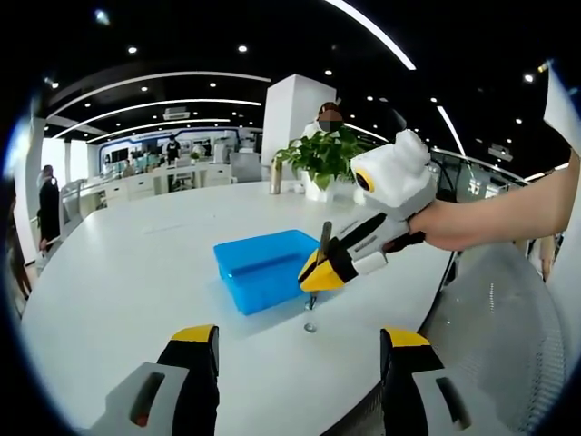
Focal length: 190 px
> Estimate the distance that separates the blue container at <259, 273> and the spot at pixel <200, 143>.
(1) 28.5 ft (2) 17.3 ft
(2) 17.3 ft
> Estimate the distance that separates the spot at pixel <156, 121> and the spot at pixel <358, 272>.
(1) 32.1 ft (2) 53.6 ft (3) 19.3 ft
(3) 19.3 ft
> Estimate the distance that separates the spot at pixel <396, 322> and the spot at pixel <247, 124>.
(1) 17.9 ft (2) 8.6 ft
(1) 17.9 ft
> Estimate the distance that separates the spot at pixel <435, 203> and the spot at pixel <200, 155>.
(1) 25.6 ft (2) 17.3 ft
(2) 17.3 ft
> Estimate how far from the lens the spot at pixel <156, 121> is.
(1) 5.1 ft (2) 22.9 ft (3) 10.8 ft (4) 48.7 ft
(3) 10.8 ft
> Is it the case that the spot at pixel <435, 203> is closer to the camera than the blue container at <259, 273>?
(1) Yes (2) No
(1) Yes
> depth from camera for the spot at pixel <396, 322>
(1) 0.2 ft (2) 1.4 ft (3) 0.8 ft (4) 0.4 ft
(3) 0.8 ft
